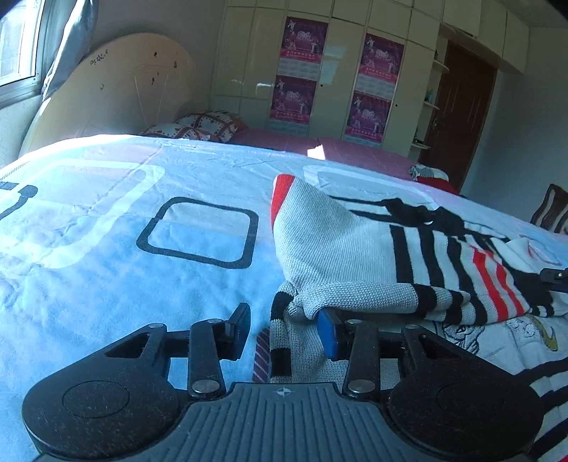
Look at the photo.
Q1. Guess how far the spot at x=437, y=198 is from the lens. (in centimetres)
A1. About 45.8 centimetres.

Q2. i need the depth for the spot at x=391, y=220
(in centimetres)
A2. Approximately 33.1 centimetres.

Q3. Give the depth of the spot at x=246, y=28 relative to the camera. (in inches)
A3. Its depth is about 72.9 inches.

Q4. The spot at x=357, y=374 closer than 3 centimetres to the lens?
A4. no

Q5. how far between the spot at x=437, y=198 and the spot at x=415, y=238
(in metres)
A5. That's roughly 0.262 metres.

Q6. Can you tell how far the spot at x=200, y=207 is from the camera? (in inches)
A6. Estimated at 11.1 inches.

